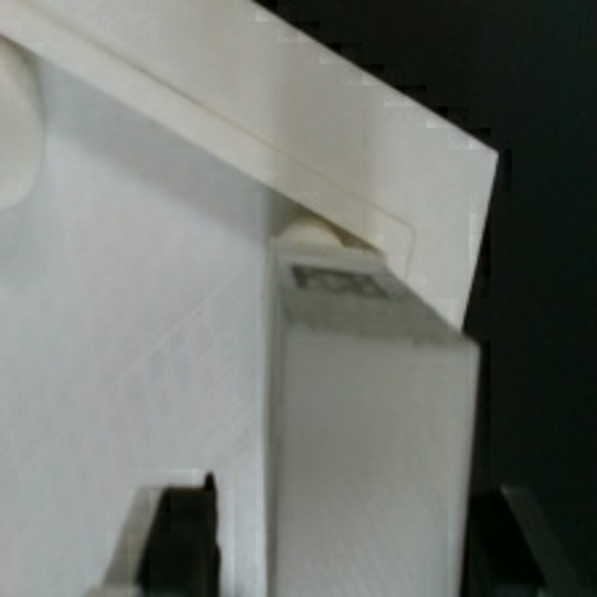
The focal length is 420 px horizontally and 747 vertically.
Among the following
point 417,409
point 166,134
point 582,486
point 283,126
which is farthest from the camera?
point 582,486

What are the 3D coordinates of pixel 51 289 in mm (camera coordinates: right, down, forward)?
(-92, -1, 155)

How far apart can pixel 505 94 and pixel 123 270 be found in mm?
145

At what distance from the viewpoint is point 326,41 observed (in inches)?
5.91

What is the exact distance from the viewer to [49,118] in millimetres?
148

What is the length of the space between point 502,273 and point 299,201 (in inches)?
3.38

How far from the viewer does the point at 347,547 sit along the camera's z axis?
0.257ft

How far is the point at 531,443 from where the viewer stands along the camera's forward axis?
17.3cm

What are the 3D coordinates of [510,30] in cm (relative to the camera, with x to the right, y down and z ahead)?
(7.5, -5.4, 15.3)

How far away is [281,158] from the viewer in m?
0.128

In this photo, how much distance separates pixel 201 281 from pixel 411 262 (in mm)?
76

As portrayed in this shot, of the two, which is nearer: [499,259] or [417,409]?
[417,409]

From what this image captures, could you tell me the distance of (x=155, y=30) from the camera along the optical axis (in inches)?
4.82

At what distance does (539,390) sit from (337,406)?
5.13 inches

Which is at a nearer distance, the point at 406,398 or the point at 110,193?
the point at 406,398

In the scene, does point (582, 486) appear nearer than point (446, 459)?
No

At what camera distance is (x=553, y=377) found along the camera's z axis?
0.170 m

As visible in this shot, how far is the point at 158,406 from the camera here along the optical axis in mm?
162

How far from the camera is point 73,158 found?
0.492 feet

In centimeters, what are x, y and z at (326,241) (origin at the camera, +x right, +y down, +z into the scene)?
(0.8, -1.0, 13.6)

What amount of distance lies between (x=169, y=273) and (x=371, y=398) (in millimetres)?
103

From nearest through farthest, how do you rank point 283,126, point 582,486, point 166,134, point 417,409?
1. point 417,409
2. point 283,126
3. point 166,134
4. point 582,486

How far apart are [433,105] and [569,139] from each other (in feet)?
0.173
